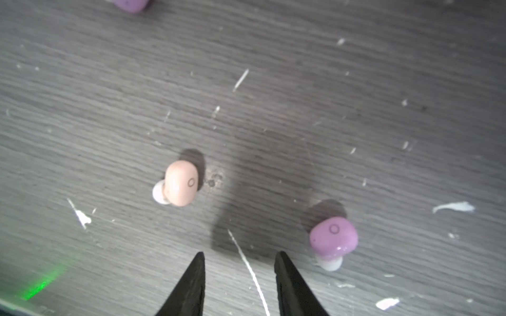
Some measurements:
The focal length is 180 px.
Pushing it away from the image centre, which direction does the lilac earbud at 332,236 go: right or left?
right
In a horizontally flipped copy of this photo, which side of the peach earbud at 174,190 would the lilac earbud at 332,236 be on: left or right?
left
